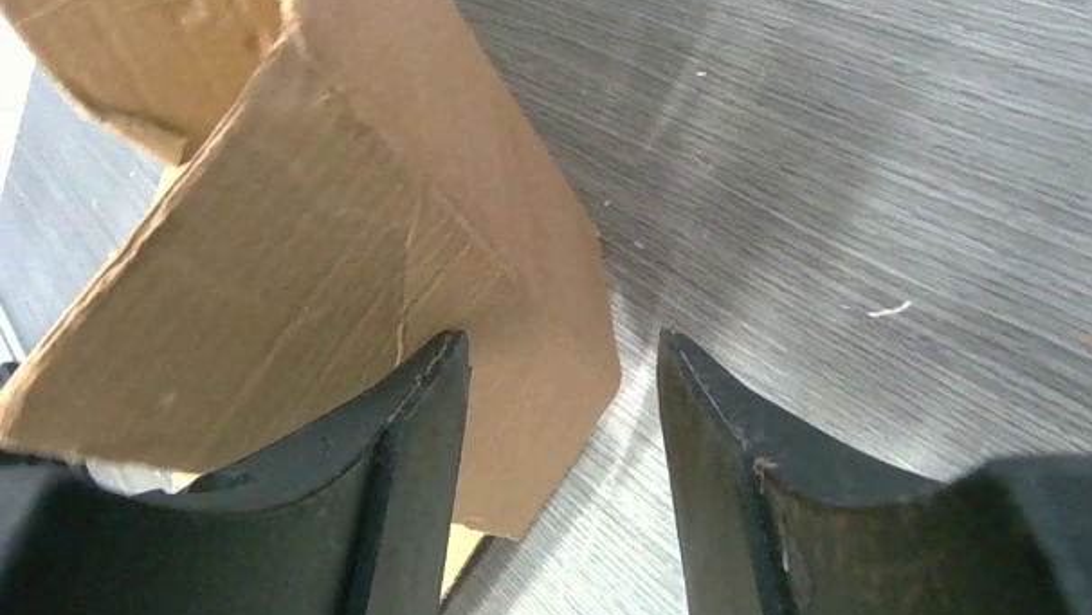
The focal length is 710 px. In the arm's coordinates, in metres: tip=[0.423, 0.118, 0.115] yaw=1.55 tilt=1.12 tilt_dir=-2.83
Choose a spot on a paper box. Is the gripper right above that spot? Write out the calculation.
Paper box: pixel (337, 100)
Spot straight below the gripper: (733, 349)
Offset right in the image ≈ 0.005 m, ignoring height (the point only appears left of the landing spot because of the viewpoint)
Offset up in the image ≈ 0.032 m
Image right, in the arm's axes = (cos(yaw), sin(yaw)) = (cos(1.55), sin(1.55)) = (0.021, 1.000)
Image up, in the arm's axes = (-sin(yaw), cos(yaw)) = (-1.000, 0.021)
Move = offset right * image right + offset up * image up = 0.005 * (0.021, 1.000) + 0.032 * (-1.000, 0.021) = (-0.032, 0.006) m
New position = tip + move = (0.423, 0.118) + (-0.032, 0.006) = (0.391, 0.124) m
Length of the move = sqrt((-0.032)^2 + 0.006^2) = 0.033 m
Lined up (within 0.02 m)? 0.033 >= 0.02, so no
